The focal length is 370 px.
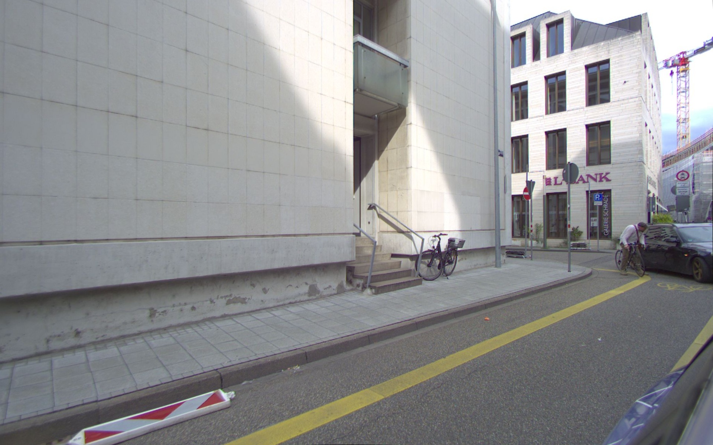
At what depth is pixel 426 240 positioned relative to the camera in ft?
29.9

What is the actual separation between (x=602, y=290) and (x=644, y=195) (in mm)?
17541

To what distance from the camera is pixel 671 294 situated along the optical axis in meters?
7.64

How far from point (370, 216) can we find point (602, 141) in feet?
67.5

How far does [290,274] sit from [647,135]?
80.0 ft

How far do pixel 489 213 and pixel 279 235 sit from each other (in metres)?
7.82

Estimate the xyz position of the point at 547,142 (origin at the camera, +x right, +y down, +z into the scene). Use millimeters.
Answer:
(13223, -4955, 24928)

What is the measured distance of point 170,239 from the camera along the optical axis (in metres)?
4.93

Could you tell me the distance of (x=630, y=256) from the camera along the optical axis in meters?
10.9

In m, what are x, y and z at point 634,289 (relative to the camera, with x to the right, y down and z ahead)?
(6.26, 1.53, 8.17)

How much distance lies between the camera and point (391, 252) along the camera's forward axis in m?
8.93

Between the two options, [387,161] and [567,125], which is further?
[567,125]

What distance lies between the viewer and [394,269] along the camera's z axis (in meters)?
8.13

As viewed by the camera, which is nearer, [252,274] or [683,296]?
[252,274]

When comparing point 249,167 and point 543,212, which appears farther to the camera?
point 543,212

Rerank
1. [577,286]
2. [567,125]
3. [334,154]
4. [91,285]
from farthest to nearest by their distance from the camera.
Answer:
[567,125] > [577,286] > [334,154] > [91,285]

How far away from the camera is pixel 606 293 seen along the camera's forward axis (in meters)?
7.89

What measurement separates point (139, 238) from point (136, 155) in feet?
3.29

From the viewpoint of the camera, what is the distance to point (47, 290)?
3.99 m

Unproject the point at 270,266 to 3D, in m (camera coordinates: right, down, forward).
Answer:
(-1.32, 0.76, 5.98)

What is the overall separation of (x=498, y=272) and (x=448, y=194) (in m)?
2.52

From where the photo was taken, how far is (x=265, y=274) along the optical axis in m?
6.05

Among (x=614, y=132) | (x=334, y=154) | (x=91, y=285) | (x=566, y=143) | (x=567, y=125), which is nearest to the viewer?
(x=91, y=285)
